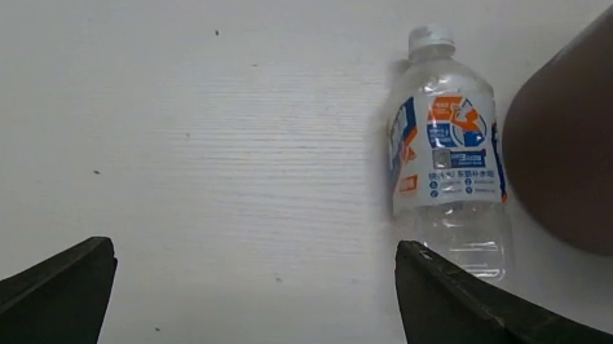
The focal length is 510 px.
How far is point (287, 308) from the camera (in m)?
0.36
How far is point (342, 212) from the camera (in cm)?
36.9
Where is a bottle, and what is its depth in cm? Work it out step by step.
Location: (448, 186)
Edges: (389, 164), (499, 153)
Span in pixels = sqrt((499 - 389)^2 + (164 - 153)^2) = 111 px
Physical span ≈ 6.8 cm
Depth = focal length * physical span / span in pixels = 510 * 6.8 / 111 = 31.2 cm
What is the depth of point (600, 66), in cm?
26.0
